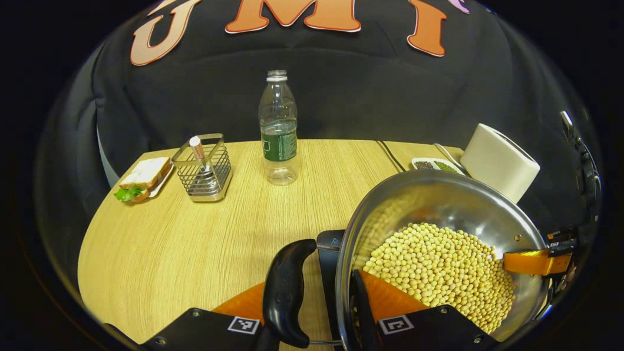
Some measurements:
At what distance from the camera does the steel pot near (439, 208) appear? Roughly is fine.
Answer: Around 19 centimeters.
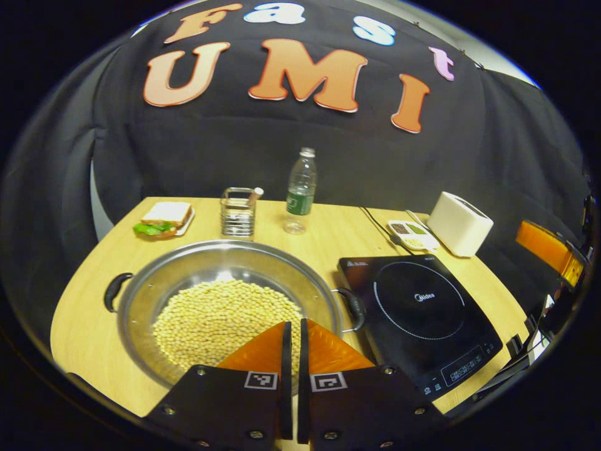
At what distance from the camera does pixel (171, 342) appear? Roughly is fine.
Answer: Around 17 centimeters.
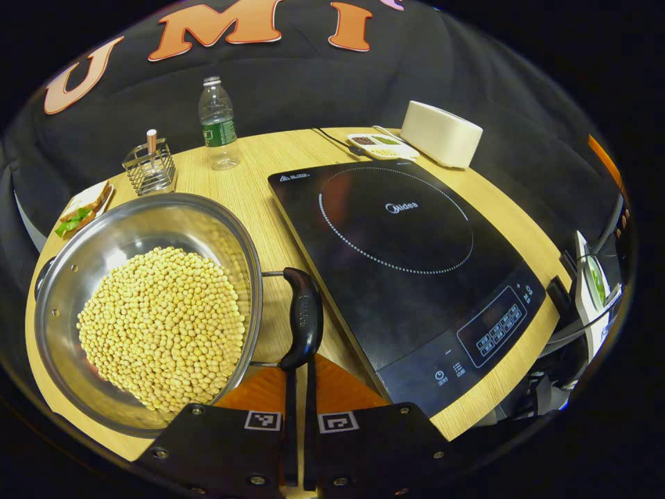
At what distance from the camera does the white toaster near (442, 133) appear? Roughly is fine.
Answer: Around 42 centimeters.
